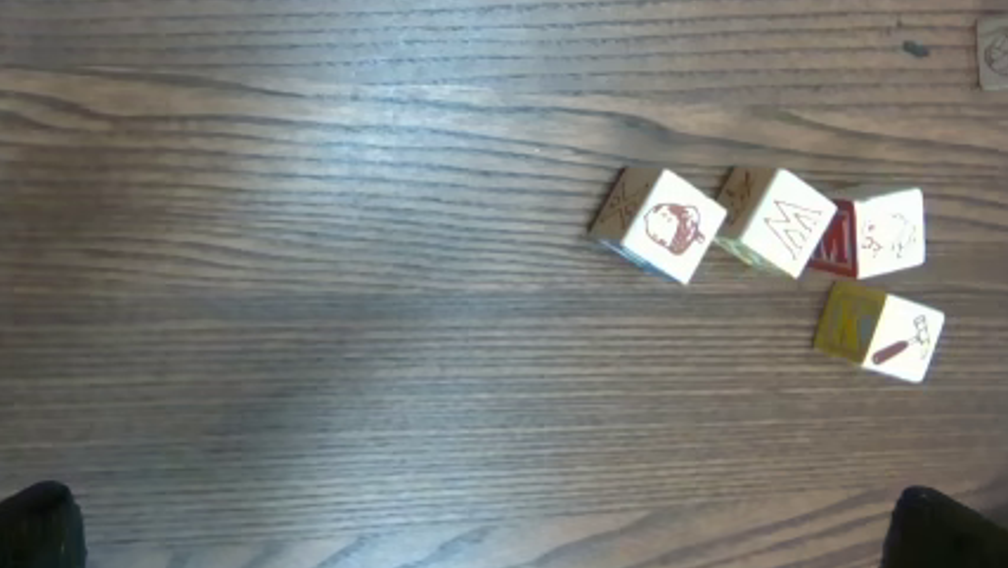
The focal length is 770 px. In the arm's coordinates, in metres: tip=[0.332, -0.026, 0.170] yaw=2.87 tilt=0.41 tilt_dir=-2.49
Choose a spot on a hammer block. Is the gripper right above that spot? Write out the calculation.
Hammer block: at (881, 327)
Going straight down, the gripper lands at: (337, 284)
Gap right in the picture ≈ 0.202 m
Gap up in the picture ≈ -0.018 m
Picture right, in the arm's axes = (cos(yaw), sin(yaw)) = (cos(2.87), sin(2.87)) = (-0.963, 0.268)
Picture up, in the arm's axes = (-sin(yaw), cos(yaw)) = (-0.268, -0.963)
Move = gap right × picture right + gap up × picture up = 0.202 × (-0.963, 0.268) + (-0.018) × (-0.268, -0.963) = (-0.190, 0.071) m
Goal = tip + move = (0.332, -0.026) + (-0.190, 0.071) = (0.142, 0.045) m
Length of the move = √((-0.190)² + 0.071²) = 0.203 m
Lined up (within 0.02 m)? 0.203 ≥ 0.02, so no
